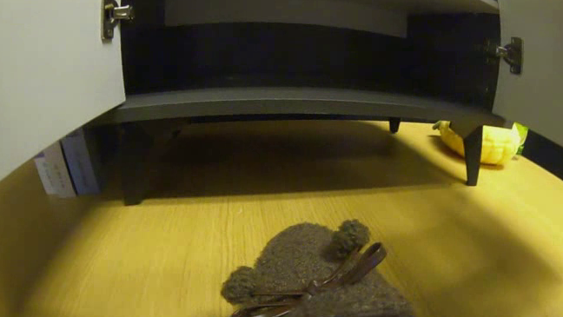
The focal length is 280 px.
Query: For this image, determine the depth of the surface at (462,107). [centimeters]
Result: Close to 32.7 cm.
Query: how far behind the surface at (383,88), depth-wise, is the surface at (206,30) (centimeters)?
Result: 8.2 cm, approximately.
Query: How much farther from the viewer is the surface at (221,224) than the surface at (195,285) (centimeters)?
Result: That's about 7.4 cm.
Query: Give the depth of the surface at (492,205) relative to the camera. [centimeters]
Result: About 29.8 cm from the camera.
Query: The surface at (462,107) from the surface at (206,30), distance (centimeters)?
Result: The distance is about 46.2 cm.
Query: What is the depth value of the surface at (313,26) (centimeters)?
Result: Maybe 50.0 cm.
